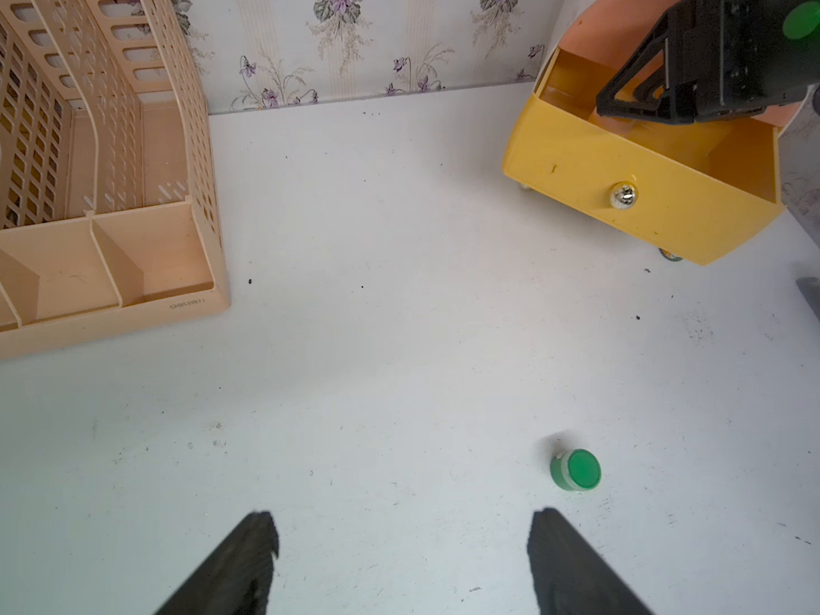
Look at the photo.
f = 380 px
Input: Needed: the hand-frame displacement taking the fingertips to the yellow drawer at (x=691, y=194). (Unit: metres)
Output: right: 0.244m, up: 0.027m, forward: 0.267m
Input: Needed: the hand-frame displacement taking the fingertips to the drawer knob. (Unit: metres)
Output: right: 0.195m, up: 0.025m, forward: 0.284m
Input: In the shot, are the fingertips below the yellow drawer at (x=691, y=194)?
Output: yes
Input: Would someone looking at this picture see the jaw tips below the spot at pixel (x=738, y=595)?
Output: no
